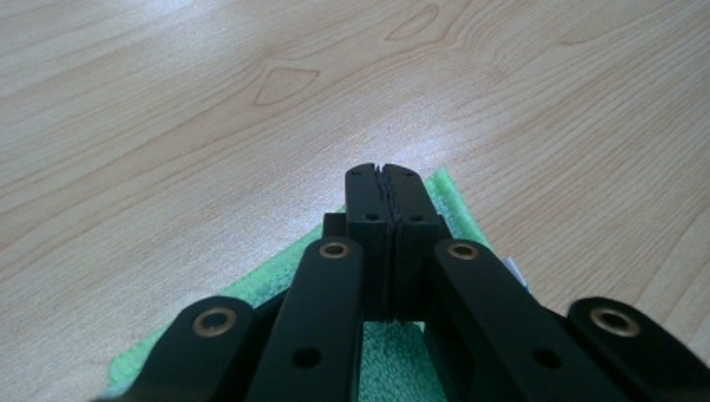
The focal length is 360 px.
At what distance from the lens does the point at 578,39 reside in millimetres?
186

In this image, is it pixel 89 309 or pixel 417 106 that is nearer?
pixel 89 309

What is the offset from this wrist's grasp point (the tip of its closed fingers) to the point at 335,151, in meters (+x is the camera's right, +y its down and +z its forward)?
(-0.012, -0.015, 0.036)

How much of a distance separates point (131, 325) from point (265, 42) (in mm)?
122

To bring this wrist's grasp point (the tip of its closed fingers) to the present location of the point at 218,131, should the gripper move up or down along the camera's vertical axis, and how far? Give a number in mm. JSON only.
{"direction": "up", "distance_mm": 22}

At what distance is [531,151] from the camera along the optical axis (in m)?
0.157

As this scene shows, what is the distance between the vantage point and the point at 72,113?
13.5 cm

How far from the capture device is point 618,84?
0.178m

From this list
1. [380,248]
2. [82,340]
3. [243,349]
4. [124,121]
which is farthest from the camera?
[124,121]

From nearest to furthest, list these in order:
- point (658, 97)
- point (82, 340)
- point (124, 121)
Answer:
1. point (82, 340)
2. point (124, 121)
3. point (658, 97)

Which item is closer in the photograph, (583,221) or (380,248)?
(380,248)

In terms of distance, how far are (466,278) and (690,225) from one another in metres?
0.152

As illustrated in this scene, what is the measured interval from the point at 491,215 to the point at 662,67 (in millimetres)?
136

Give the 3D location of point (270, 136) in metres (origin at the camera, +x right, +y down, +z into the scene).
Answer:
(-0.033, -0.025, 0.143)

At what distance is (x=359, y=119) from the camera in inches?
5.94

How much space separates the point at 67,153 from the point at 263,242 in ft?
0.256

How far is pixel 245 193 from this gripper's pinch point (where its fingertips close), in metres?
0.052

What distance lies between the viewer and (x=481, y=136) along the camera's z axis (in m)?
0.156

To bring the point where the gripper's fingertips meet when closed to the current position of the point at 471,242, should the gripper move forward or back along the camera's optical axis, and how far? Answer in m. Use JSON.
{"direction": "back", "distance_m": 0.030}

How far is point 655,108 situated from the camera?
0.176 m

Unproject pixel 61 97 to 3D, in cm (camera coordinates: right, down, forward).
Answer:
(-11.2, -3.9, 13.7)

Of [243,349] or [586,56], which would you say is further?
[586,56]

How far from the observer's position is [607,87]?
176 mm

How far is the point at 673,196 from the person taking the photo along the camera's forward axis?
15.9 centimetres

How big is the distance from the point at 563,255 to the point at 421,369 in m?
0.086

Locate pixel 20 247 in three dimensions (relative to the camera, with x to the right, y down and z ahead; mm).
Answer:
(-108, 15, 117)

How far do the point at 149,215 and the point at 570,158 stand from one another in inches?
6.71
